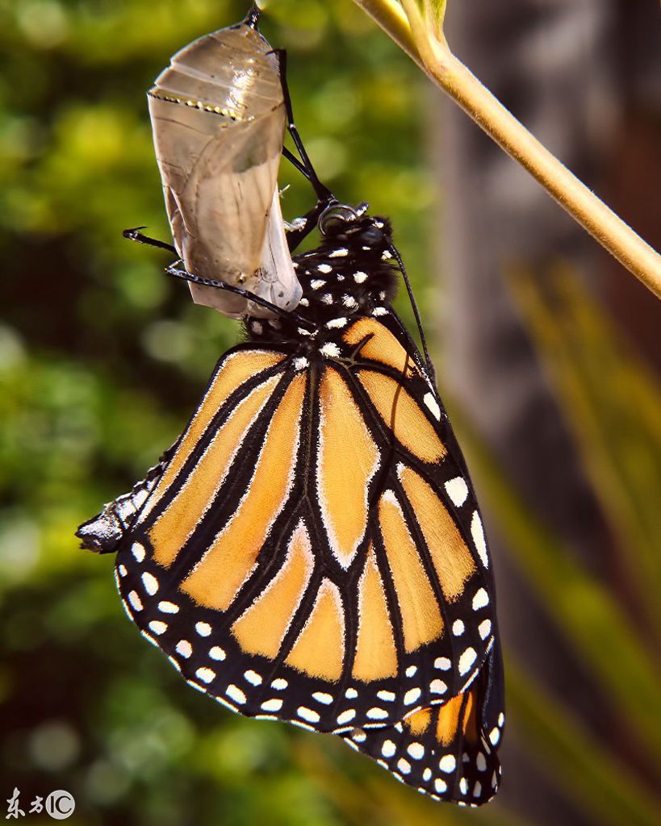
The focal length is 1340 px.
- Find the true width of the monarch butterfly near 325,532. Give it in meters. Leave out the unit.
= 0.039
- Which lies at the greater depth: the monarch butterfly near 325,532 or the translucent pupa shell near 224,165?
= monarch butterfly
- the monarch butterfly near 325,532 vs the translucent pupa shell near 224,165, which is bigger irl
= monarch butterfly
